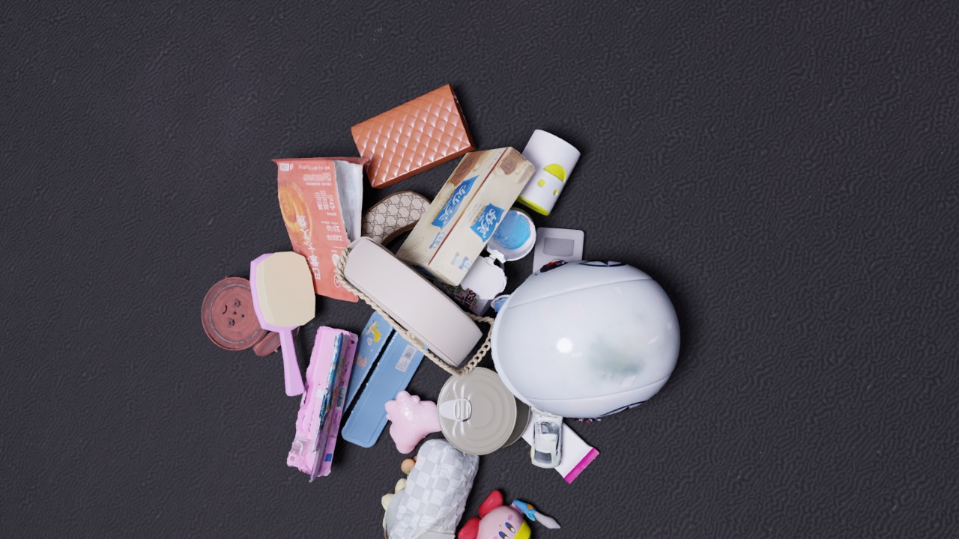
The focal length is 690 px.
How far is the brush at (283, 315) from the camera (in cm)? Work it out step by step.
Edges: (277, 252), (297, 395)
Real size parallel to the image plane ~ 22.8 cm
Size in the image = sqrt((297 - 277)**2 + (395 - 252)**2) = 144 px
Depth = focal length * real size / size in the image = 690 * 22.8 / 144 = 109.2 cm
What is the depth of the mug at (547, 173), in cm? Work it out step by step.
Edges: (560, 138), (525, 205)
Real size parallel to the image plane ~ 11.7 cm
Size in the image = sqrt((560 - 525)**2 + (205 - 138)**2) = 76 px
Depth = focal length * real size / size in the image = 690 * 11.7 / 76 = 106.2 cm
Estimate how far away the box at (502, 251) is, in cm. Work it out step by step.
Edges: (529, 215), (476, 295)
Real size parallel to the image plane ~ 14.3 cm
Size in the image = sqrt((529 - 476)**2 + (295 - 215)**2) = 96 px
Depth = focal length * real size / size in the image = 690 * 14.3 / 96 = 102.8 cm
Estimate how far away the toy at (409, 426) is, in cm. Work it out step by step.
Edges: (390, 435), (435, 403)
Real size parallel to the image plane ~ 8.8 cm
Size in the image = sqrt((435 - 390)**2 + (435 - 403)**2) = 55 px
Depth = focal length * real size / size in the image = 690 * 8.8 / 55 = 110.4 cm
